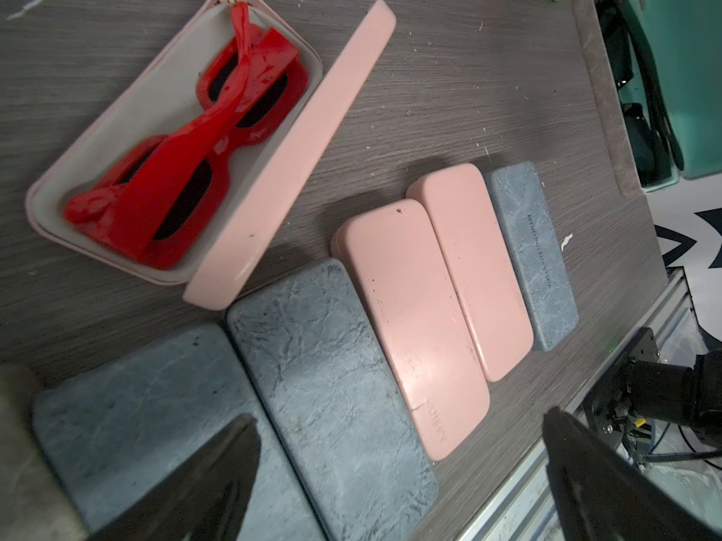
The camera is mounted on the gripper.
Q1. Given 600mm, is point (603, 310) nearer the camera than that? True or false?
A1. true

Q2. Work out how far point (62, 305) is from the camera's viewpoint.
A2. 155mm

Q3. What's the camera's distance to point (68, 358)?
A3. 154mm

Q4. Distance of point (46, 94) from the lens?
A4. 159mm

Q5. Point (668, 45) is how far from the camera?
A5. 198mm

Q6. Which is closest to the camera between point (682, 284) and point (433, 522)?
A6. point (433, 522)

